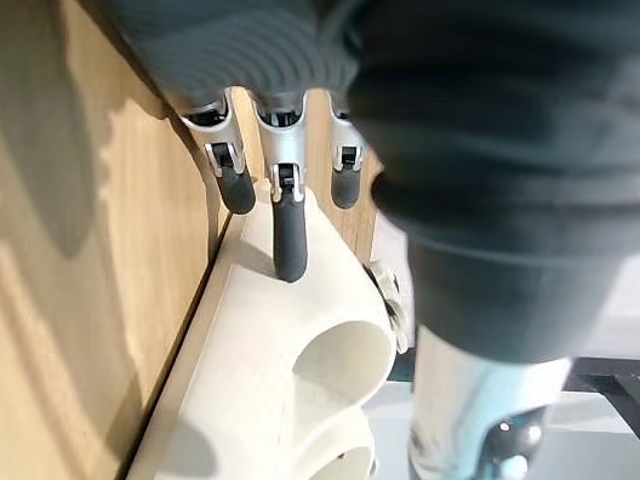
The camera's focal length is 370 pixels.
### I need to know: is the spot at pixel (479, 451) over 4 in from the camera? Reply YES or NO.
NO

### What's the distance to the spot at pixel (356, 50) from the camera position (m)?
Around 0.063 m.

